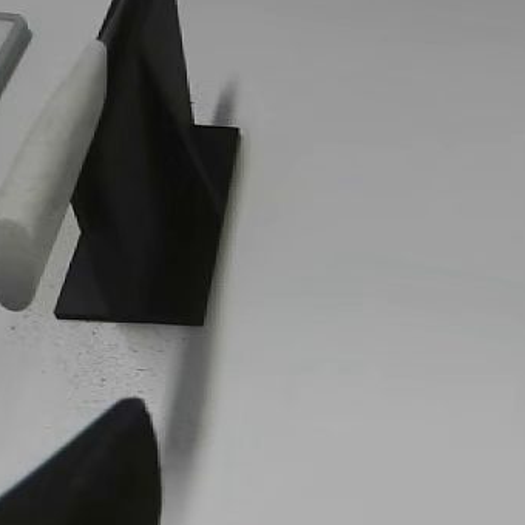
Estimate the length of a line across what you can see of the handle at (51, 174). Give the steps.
Physical size ≈ 2.2 cm
Edge pixels: (15, 160), (75, 183)
Apparent size = sqrt((75 - 15)^2 + (183 - 160)^2) = 64 px
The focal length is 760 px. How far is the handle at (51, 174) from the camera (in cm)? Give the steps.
Depth = focal length * physical size / apparent size = 760 * 2.2 / 64 = 26.1 cm
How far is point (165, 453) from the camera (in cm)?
36.4
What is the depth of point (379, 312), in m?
0.420
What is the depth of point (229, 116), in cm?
50.9
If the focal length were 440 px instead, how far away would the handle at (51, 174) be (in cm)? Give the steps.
Depth = focal length * physical size / apparent size = 440 * 2.2 / 64 = 15.1 cm
